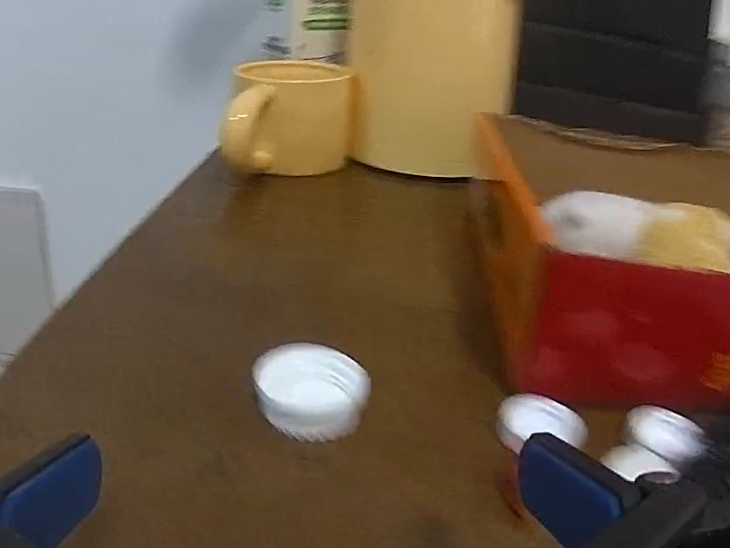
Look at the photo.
Q: For a close-range photo scan at the same distance, which of the white cap seen at (x=312, y=394) or the yellow mug would take more shots to cover completely?
A: the yellow mug
Q: Would the claim that the yellow mug is smaller than the white cap seen at (x=312, y=394) be incorrect for the real objects?
A: yes
